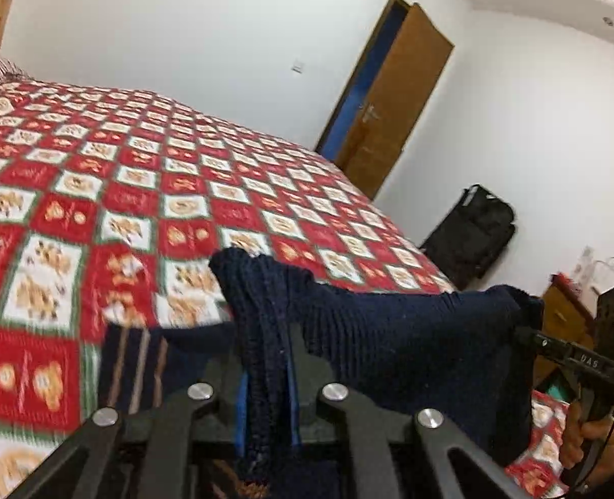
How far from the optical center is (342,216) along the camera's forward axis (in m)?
0.849

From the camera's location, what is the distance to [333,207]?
0.871 meters

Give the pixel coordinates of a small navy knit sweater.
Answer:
(404, 328)

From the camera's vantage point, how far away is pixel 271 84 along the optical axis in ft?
6.658

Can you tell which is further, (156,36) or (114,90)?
(156,36)

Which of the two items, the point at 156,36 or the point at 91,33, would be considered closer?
the point at 91,33

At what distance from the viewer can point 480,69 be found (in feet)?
7.087

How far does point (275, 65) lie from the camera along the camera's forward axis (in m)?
1.951

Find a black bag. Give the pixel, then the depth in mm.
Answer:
(474, 232), 2021 mm

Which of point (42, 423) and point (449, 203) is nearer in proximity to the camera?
point (42, 423)

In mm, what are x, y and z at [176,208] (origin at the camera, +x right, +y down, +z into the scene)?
(-219, -71, 489)

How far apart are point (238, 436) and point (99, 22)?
212.1 cm

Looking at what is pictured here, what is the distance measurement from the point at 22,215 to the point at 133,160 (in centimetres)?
31.4

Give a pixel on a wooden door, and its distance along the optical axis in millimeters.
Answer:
(388,94), 2239 millimeters

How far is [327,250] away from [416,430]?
554 mm

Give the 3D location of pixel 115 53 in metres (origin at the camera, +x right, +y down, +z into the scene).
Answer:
(-1.113, -1.212, 1.339)

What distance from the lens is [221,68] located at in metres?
1.784

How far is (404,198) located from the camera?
111.37 inches

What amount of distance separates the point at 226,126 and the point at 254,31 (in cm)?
108.5

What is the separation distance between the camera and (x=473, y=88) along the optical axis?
222.9 cm
